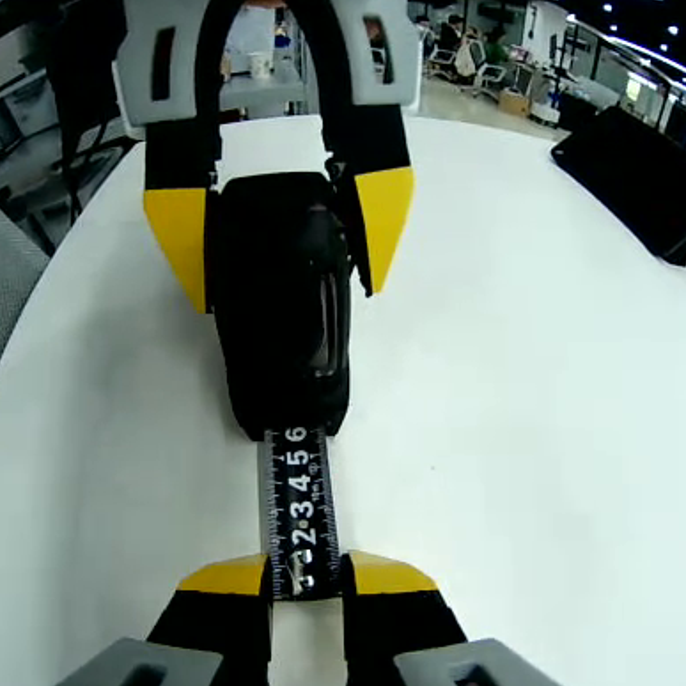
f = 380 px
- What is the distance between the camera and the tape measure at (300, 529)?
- 11.9 centimeters
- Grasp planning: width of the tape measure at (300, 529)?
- 2.3 centimeters
